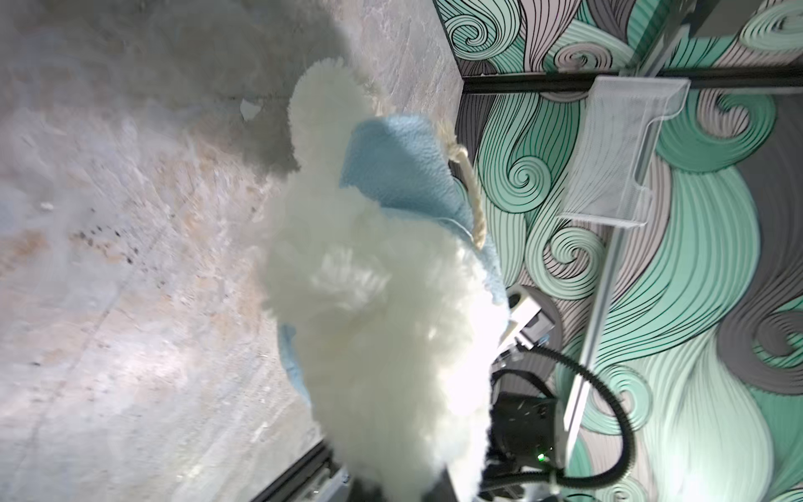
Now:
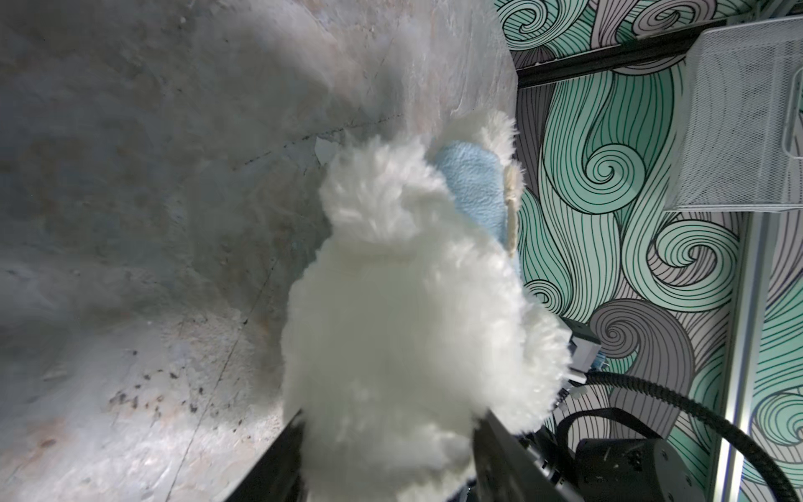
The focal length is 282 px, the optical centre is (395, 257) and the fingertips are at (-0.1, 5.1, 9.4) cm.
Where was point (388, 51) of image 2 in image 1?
[315, 44]
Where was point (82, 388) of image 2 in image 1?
[56, 219]
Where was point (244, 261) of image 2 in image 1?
[175, 174]
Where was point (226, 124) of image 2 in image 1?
[170, 78]
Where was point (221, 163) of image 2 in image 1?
[163, 104]
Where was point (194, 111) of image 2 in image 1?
[146, 65]
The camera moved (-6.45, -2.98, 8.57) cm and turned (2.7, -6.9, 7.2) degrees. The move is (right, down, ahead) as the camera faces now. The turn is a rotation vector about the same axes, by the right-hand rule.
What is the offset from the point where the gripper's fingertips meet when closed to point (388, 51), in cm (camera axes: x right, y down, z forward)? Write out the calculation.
In image 1: (315, 44)
Lens distortion: small
With the camera's turn undone = (315, 44) rotated by (-2.7, 6.9, -7.2) degrees = (329, 79)
Shift in x = 329 - 388 = -59 px
Pixels from centre = 329 - 395 = -66 px
Depth = (focal length * move right - pixels from centre * move ahead) / shift = (282 * (-6.45) - (-66) * 8.57) / (-59) = (-1818.9 - (-565.62)) / (-59) = -1253.28 / (-59) = 21.2 cm
Right of the camera: about -0.5 cm
Down from the camera: about -14.6 cm
From the fingertips = (right, down, depth) - fingertips = (-0.5, -14.6, 21.2) - (-0.1, 5.1, 9.4) = (-0.4, -19.7, 11.8) cm
Would closing now pinch that exact spot? no
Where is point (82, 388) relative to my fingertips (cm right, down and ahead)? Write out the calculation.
In image 1: (56, 219)
Lens distortion: small, but non-square pixels can throw off triangulation
Estimated depth: about 9.3 cm
Right of the camera: about -10.4 cm
Down from the camera: about 4.0 cm
From the fingertips = (right, down, depth) - fingertips = (-10.4, 4.0, 9.3) - (-0.1, 5.1, 9.4) = (-10.3, -1.1, -0.1) cm
Would closing now pinch that exact spot? no
